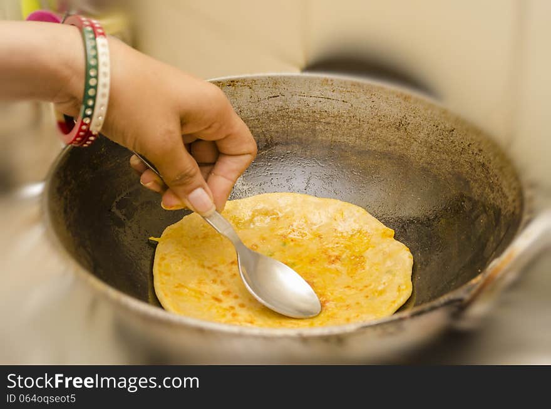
Pick the farther one: the red bangle at (92, 84) or the golden brown flatbread at (290, 240).
the golden brown flatbread
what is distance between the green and white bangle at (100, 81) and the red bangle at (92, 84)
approx. 5 mm
Camera-to-green and white bangle at (100, 81) range?
approx. 449 mm
